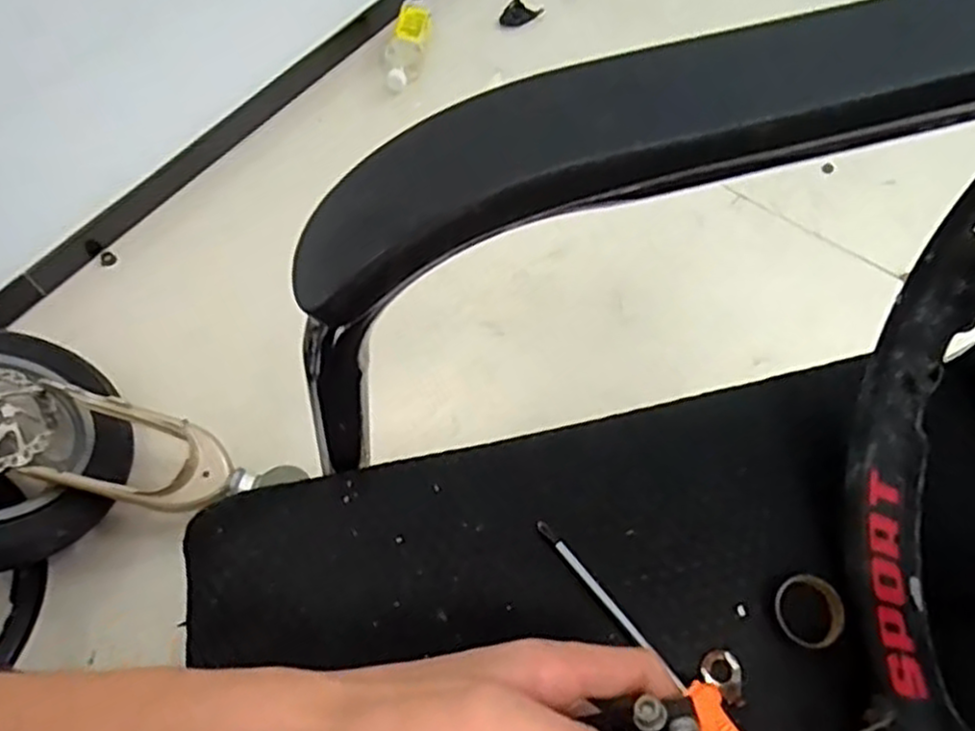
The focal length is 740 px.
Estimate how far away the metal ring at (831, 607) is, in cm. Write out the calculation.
Edge pixels: (809, 573), (809, 649)
Actual size ≈ 3.5 cm
Apparent size = 649 - 573 = 76 px
Distance = focal length × actual size / apparent size = 740 × 3.5 / 76 = 34.1 cm
